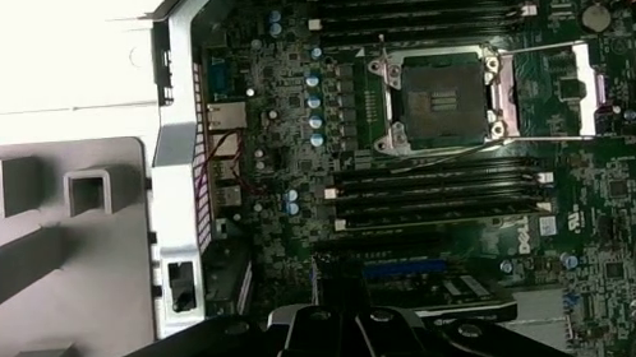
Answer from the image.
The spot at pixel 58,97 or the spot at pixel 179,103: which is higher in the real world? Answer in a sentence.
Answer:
It's the spot at pixel 179,103.
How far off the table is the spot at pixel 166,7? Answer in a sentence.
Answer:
Its height is 15.5 centimeters.
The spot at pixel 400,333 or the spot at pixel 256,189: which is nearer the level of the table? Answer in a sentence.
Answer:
It's the spot at pixel 256,189.
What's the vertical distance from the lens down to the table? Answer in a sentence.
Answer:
It's 37.0 centimeters up.
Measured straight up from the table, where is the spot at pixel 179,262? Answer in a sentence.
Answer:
Its height is 16.4 centimeters.
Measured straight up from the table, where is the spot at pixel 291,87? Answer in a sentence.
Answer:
It's 1.5 centimeters up.
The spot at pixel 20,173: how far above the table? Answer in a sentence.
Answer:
It's 2.2 centimeters up.
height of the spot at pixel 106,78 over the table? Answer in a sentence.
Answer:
Its height is 0.0 centimeters.
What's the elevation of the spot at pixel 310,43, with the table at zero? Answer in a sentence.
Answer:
Its height is 2.2 centimeters.
